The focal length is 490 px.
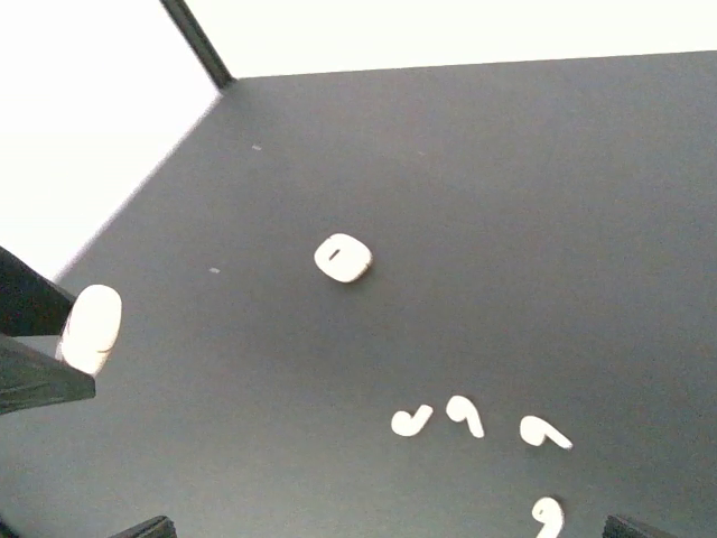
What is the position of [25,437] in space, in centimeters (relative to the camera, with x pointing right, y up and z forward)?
(-35.7, -18.1, 52.8)

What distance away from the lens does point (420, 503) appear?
0.34 metres

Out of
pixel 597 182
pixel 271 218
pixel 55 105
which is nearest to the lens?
pixel 597 182

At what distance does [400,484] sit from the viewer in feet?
1.15

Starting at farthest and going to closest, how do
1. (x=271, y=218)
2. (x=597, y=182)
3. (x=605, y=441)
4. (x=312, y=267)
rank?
(x=271, y=218), (x=312, y=267), (x=597, y=182), (x=605, y=441)

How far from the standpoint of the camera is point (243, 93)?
33.03 inches

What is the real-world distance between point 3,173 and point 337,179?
456 millimetres

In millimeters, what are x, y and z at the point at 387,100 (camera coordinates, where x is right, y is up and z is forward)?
(40, 231, 663)

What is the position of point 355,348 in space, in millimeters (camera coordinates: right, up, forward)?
(-2, -71, 437)

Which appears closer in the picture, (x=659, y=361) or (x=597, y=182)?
(x=659, y=361)

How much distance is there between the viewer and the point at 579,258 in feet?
1.33

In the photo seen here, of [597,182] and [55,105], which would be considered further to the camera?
[55,105]

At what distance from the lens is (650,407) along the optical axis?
0.32 metres

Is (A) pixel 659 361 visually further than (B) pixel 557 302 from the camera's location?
No

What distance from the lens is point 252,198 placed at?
0.64 metres

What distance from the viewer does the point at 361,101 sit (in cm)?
68.5

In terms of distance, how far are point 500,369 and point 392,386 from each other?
0.290ft

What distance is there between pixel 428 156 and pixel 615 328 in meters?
0.29

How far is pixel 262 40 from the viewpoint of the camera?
81.5cm

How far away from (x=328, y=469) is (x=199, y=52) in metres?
0.78

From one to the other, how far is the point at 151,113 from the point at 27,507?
1.986 ft

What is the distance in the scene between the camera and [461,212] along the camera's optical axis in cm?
48.9

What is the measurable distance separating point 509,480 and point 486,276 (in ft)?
0.57
